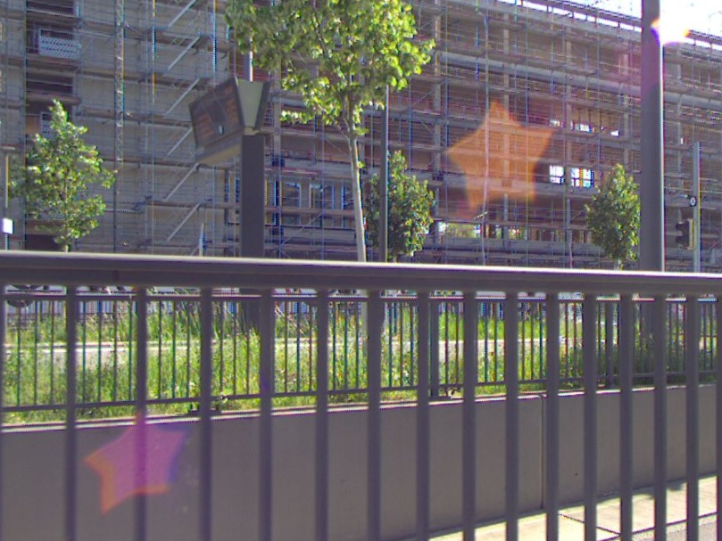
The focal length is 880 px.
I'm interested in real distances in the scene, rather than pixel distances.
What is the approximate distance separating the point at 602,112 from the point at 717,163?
9.48 metres

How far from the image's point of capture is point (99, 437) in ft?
23.0

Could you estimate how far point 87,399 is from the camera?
711 cm

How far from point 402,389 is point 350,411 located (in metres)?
1.15

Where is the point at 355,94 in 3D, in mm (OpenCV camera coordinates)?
(-60, -1908, 9913)

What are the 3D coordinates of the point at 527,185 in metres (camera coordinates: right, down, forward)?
(10.55, -5.13, 55.83)

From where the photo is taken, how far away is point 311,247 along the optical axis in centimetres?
4939

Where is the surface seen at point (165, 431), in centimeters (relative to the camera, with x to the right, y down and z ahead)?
(-164, 130, 734)

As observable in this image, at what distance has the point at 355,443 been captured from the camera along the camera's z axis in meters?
8.23

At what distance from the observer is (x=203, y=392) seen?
304 inches

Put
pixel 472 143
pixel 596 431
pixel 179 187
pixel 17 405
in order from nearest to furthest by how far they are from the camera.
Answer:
pixel 17 405, pixel 596 431, pixel 179 187, pixel 472 143

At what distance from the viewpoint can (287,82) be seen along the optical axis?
10.2m

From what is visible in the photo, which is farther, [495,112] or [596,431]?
[495,112]

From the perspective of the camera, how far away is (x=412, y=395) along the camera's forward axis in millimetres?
8808

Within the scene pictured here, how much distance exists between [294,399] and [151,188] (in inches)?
1516

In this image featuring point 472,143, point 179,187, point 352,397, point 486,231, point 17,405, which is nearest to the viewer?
point 17,405

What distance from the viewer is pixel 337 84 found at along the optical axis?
983 cm

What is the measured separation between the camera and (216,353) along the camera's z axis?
30.5ft

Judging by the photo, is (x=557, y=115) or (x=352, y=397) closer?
(x=352, y=397)

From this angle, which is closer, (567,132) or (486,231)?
(567,132)

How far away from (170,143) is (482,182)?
65.7 ft

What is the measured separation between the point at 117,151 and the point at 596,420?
120ft

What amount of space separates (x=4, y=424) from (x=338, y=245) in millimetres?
42715
